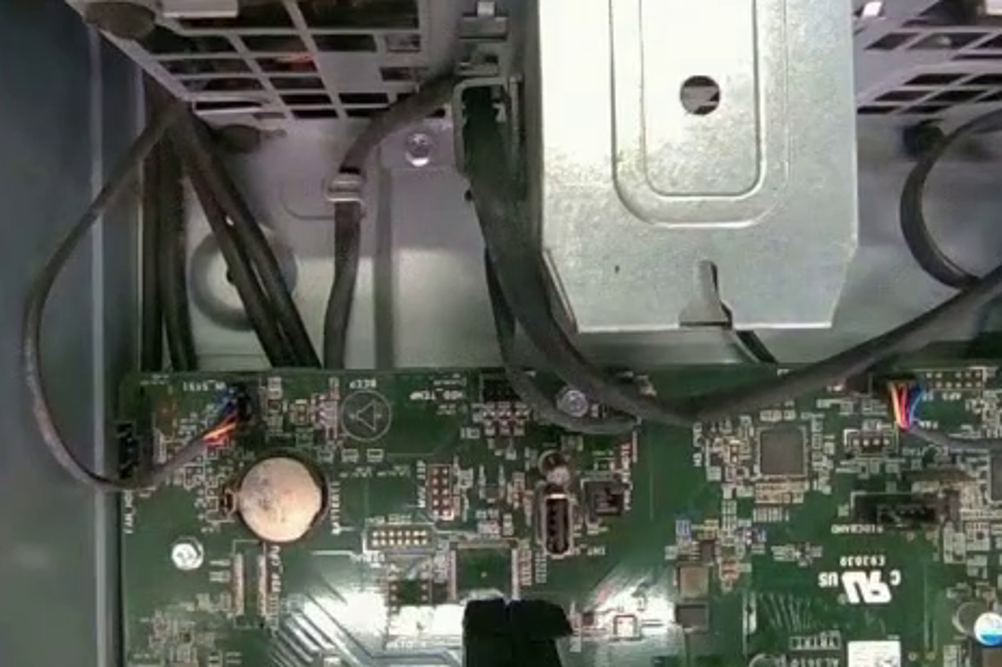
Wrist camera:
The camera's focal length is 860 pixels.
Would the coin battery @ (281,491) need a longer hook than the metal drive cage to pull it in to the camera? -> yes
If you ran a tape measure from the lens to each object, which of the coin battery @ (281,491) or the metal drive cage would give the larger reading? -> the coin battery
If the photo were cut along a vertical line running between the metal drive cage and the coin battery @ (281,491), which piece would hold the metal drive cage, the left or right one? -> right
Filling the blank in 'the metal drive cage is to the ___ of the coin battery @ (281,491)', which word makes it true, left or right? -> right
